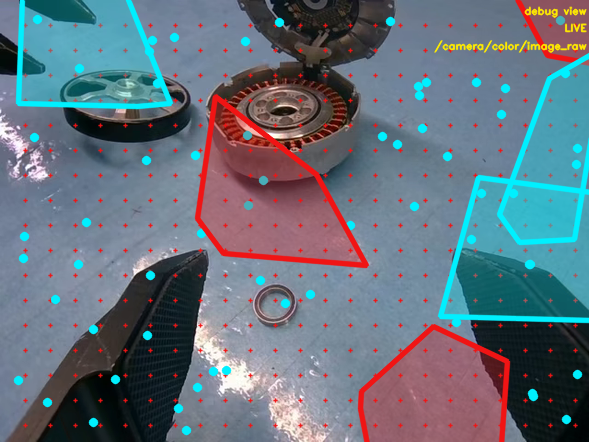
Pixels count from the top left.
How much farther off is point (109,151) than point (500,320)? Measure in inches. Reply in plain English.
Looks like 7.3 inches.
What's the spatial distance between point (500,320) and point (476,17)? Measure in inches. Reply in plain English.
Around 15.7 inches, point to point.
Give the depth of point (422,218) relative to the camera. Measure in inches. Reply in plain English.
8.6 inches.
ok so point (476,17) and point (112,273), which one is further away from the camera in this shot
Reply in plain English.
point (476,17)
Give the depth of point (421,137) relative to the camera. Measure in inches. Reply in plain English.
Around 10.4 inches.
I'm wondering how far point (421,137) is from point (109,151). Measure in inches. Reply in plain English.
~9.0 inches
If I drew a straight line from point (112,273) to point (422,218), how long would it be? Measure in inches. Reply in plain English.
It's about 7.1 inches.
